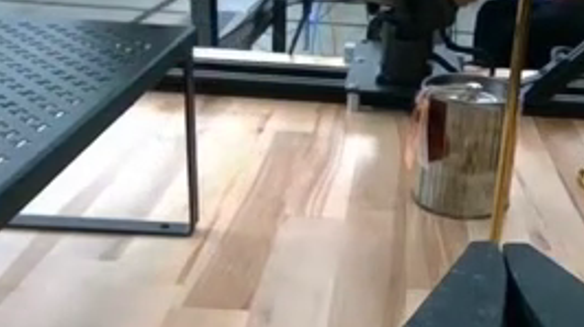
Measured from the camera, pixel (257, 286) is 18.1in away.
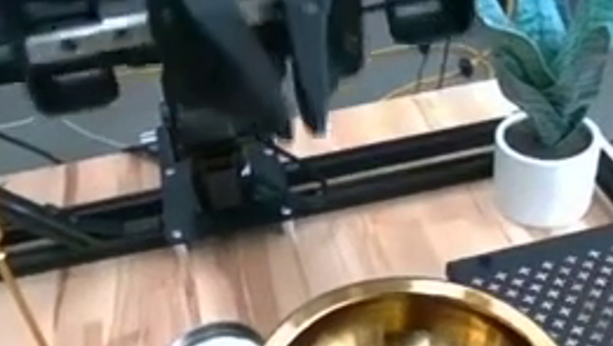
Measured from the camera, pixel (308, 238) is 29.2in away.
